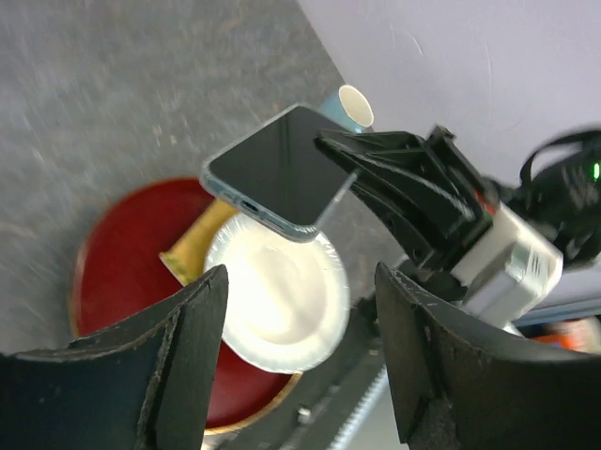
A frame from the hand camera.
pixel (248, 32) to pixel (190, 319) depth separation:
59 cm
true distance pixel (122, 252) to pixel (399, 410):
37 cm
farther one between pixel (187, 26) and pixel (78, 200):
pixel (187, 26)
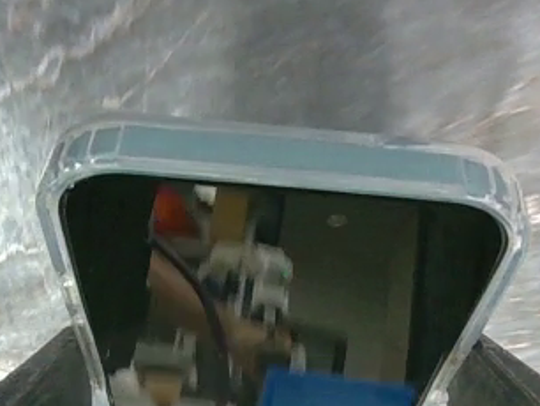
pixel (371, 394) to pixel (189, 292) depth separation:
2 cm
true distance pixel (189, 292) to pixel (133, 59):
7 cm
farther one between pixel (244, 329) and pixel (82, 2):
pixel (82, 2)
